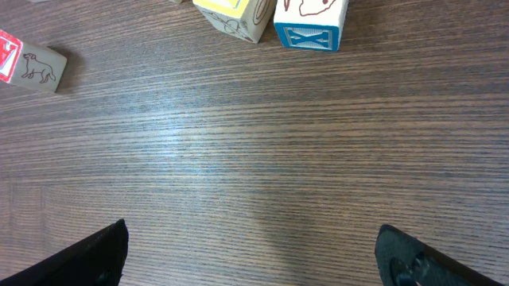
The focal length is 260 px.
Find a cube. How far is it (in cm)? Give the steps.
Position in the image: (308, 22)
Edges: (274, 25), (342, 25)
Span in pixels = 342 - 274 = 68 px
Real span ≈ 3.0 cm
Distance from the camera = focal length × real span / span in pixels = 260 × 3.0 / 68 = 11.5 cm
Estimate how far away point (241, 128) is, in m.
0.152
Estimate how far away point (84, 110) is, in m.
0.189
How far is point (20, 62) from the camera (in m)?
0.170
